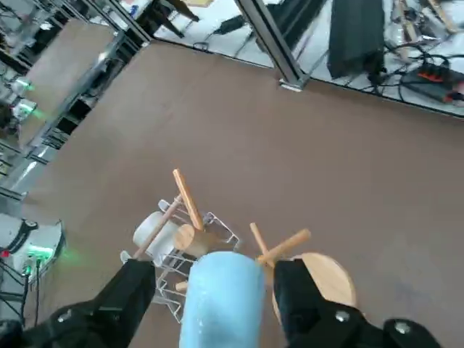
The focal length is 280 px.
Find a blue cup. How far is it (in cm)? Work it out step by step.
Pixel: (223, 301)
Opposite edges: (185, 297), (262, 306)
Apparent span = sqrt((262 - 185)**2 + (306 - 297)**2) = 78 px
Physical span ~ 6.6 cm
Distance from the camera = focal length * physical span / apparent span = 280 * 6.6 / 78 = 23.7 cm
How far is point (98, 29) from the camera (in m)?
2.568
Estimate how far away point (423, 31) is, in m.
0.610
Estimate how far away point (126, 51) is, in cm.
319.4
